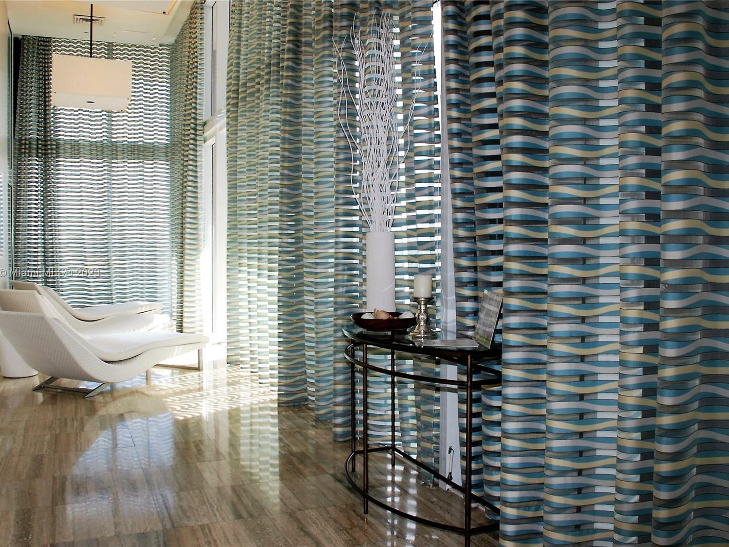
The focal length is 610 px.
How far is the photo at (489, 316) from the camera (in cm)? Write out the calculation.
Opposite edges: (495, 290), (481, 345)
Real span ≈ 24.1 cm
Span in the image = √((495 - 481)² + (345 - 290)²) = 57 px
Depth = focal length × real span / span in the image = 610 × 24.1 / 57 = 257.9 cm
